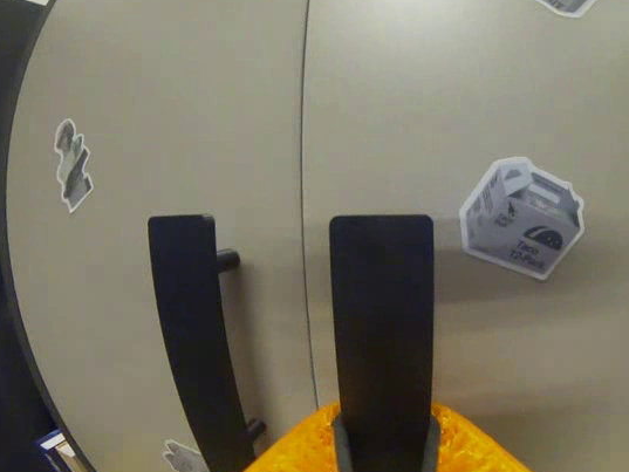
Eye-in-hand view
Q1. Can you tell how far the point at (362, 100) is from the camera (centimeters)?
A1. 13.6 cm from the camera.

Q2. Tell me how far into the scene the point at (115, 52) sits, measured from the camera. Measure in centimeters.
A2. That's 17.3 cm.

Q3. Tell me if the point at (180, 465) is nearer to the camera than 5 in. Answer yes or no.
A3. No

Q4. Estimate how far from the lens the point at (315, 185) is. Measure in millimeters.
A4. About 144 mm.

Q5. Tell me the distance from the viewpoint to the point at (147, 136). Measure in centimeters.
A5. It's roughly 16.7 cm from the lens.

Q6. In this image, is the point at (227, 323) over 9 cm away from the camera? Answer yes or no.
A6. Yes

